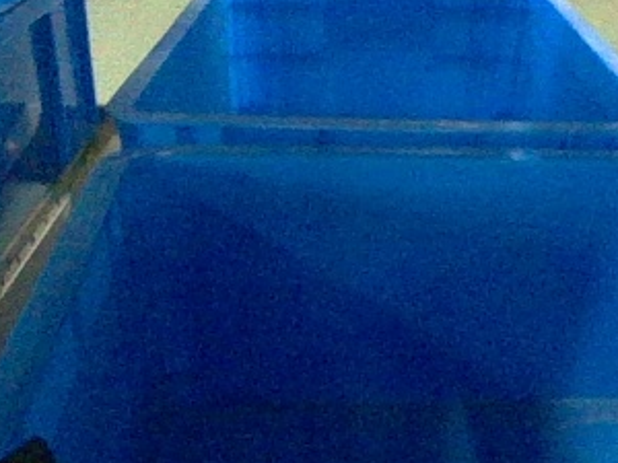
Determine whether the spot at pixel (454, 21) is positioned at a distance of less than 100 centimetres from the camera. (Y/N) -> Y.
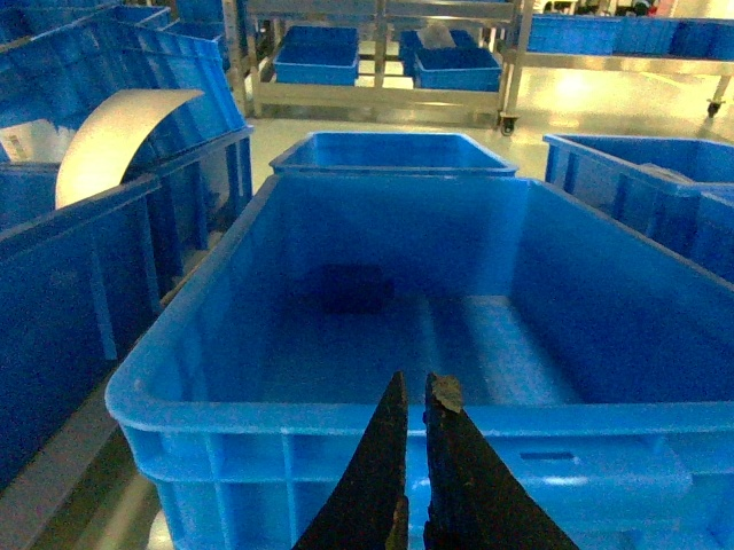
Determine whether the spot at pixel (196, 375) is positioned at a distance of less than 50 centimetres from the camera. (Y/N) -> Y.
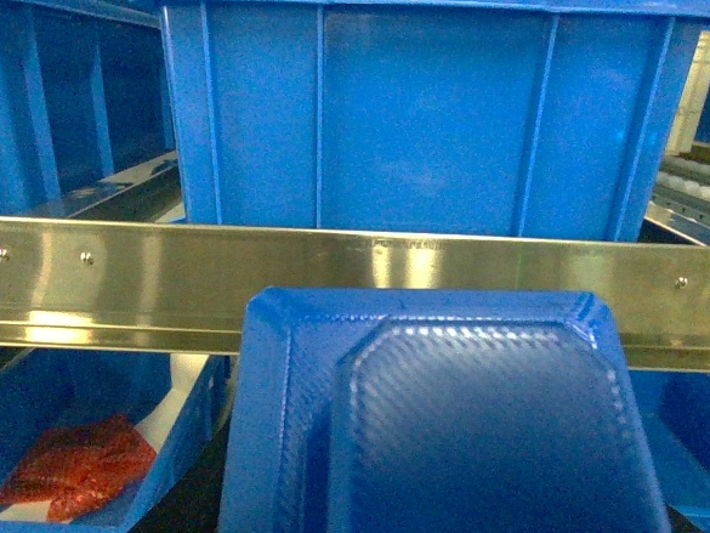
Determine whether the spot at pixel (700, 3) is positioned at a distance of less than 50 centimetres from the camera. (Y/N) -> Y.
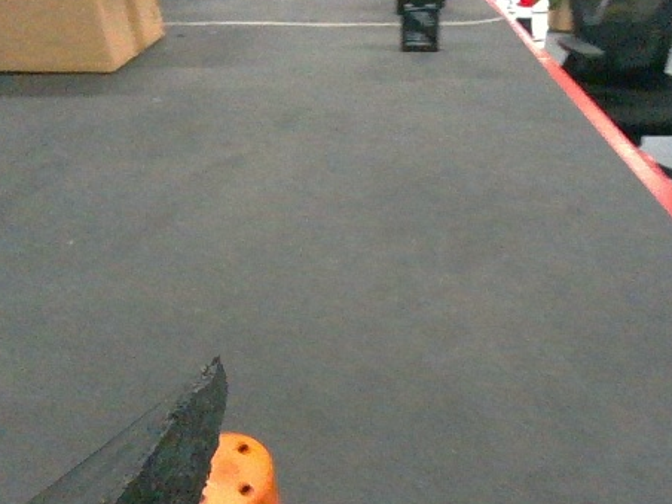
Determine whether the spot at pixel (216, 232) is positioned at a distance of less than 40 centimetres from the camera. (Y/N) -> N.
